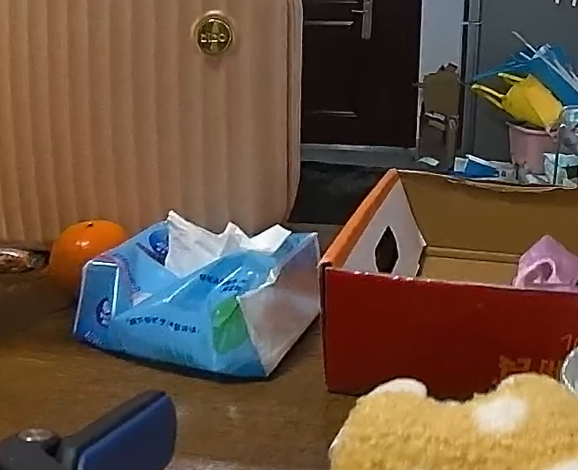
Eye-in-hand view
camera distance difference pixel (236, 394) vs the plush toy at (459, 465) = 128 mm
camera distance difference pixel (416, 138) vs pixel (555, 80) = 2275 mm
camera distance difference pixel (358, 72) vs pixel (89, 334) = 4204 mm
nearer item, pixel (343, 270) vs pixel (474, 184) = pixel (343, 270)
point-to-point distance pixel (89, 334)–the plush toy at (459, 465) = 251 mm
